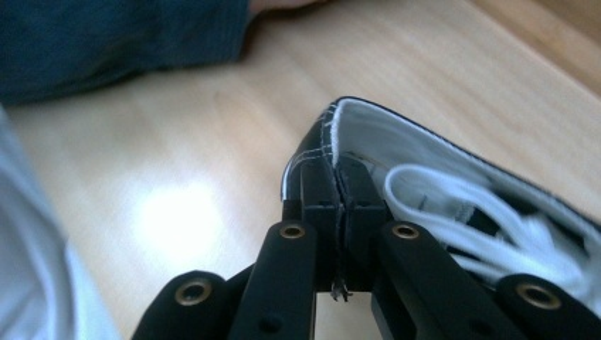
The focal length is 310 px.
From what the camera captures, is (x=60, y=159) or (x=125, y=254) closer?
(x=125, y=254)

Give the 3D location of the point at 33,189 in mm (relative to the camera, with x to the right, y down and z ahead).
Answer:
(-172, 13, 197)

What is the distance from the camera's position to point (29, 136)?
0.687ft

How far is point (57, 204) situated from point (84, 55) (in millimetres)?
99

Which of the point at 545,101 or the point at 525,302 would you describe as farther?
the point at 545,101

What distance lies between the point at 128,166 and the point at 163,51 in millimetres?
77

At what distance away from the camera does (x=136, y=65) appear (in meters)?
0.187

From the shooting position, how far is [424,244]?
0.068m

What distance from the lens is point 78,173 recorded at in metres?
0.199

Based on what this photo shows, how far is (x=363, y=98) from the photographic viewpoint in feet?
0.663

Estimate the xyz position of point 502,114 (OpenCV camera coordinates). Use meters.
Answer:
(0.127, -0.035, 0.192)

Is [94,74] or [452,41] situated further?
[452,41]

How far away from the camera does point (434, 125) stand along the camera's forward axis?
7.60 inches

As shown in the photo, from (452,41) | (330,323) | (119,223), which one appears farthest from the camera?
(452,41)

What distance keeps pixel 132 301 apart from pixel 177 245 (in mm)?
38

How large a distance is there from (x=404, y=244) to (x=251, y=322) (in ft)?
0.122

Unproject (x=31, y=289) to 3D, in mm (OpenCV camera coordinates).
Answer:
(-156, 70, 179)

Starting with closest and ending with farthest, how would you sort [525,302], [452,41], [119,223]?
[525,302]
[119,223]
[452,41]

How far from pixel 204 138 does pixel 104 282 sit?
0.337ft

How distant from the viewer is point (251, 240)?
17.8 centimetres

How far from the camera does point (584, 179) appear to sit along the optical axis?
17.7 centimetres

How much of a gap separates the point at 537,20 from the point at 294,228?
9.41 inches

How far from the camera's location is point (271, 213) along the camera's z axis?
182 millimetres
